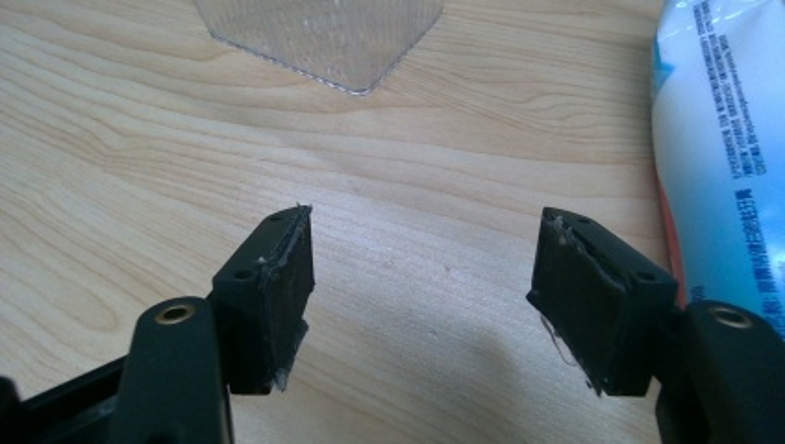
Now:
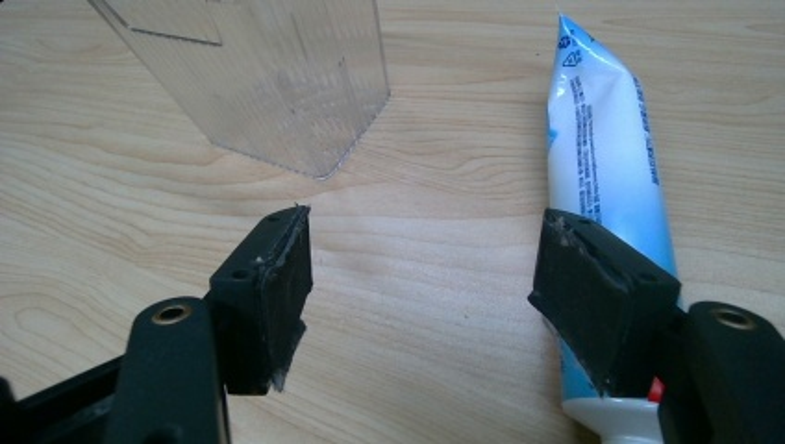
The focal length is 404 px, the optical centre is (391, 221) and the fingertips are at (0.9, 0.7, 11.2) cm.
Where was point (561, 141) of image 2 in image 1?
[681, 76]
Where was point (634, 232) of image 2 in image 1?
out of view
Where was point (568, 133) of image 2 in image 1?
[691, 67]
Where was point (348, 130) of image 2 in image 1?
[392, 44]
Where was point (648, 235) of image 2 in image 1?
out of view
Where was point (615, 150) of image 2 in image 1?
[769, 87]
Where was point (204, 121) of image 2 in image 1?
[209, 9]
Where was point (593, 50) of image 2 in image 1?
out of view
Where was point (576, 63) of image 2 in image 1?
out of view
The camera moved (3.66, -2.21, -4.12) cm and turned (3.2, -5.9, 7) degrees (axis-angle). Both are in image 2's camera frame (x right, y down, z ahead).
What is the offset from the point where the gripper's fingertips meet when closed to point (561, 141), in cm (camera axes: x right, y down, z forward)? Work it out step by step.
Match in image 1: (681, 76)
Lens distortion: small
Without the rotation = (681, 76) rotated by (-3.2, 5.9, -7) degrees = (721, 52)
Shift in x = 721 − 561 = 160 px
Pixels from centre = 721 − 391 = 330 px
Depth = (focal length × move right − pixels from centre × move ahead) / shift = (404 × 3.66 − 330 × (-4.12)) / 160 = (1478.64 − (-1359.6)) / 160 = 2838.24 / 160 = 17.7 cm
Right of the camera = (x − centre x) × depth / focal length = (561 − 391) × 17.7 / 404 = 7.4 cm
Down from the camera = (y − centre y) × depth / focal length = (141 − 221) × 17.7 / 404 = -3.5 cm
Offset = (right, down, depth) − fingertips = (7.4, -3.5, 17.7) − (0.9, 0.7, 11.2) = (6.5, -4.2, 6.5) cm
Between the fingers? no
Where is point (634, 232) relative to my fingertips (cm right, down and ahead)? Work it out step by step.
Match in image 1: out of view, so can't triangulate
Estimated depth ≈ 13.5 cm
Right of the camera = (x − centre x) × depth / focal length = (634 − 391) × 13.5 / 404 = 8.1 cm
Down from the camera = (y − centre y) × depth / focal length = (232 − 221) × 13.5 / 404 = 0.4 cm
Offset = (right, down, depth) − fingertips = (8.1, 0.4, 13.5) − (0.9, 0.7, 11.2) = (7.2, -0.3, 2.3) cm
Between the fingers? no
